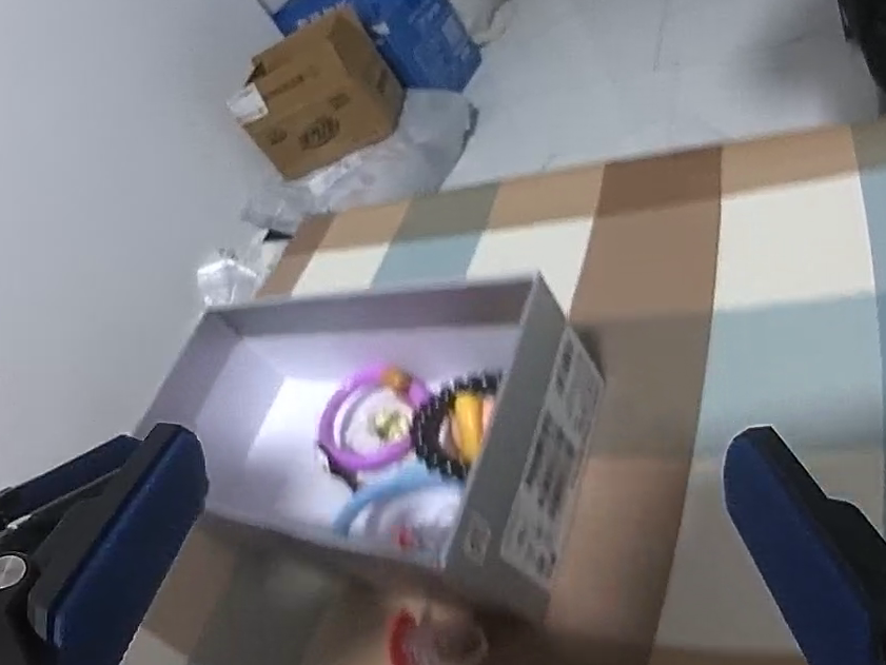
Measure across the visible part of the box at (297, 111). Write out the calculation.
True size ~ 28.7 cm
Edge pixels: (253, 141), (379, 58)
Apparent size = sqrt((379 - 253)**2 + (141 - 58)**2) = 151 px
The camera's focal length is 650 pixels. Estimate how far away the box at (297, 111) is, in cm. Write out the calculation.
Depth = focal length * true size / apparent size = 650 * 28.7 / 151 = 123.5 cm
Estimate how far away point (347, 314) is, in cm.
25.7
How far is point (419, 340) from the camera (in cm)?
25.2
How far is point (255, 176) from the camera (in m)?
1.282
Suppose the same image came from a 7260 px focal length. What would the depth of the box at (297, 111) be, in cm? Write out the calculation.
Depth = focal length * true size / apparent size = 7260 * 28.7 / 151 = 1379.9 cm
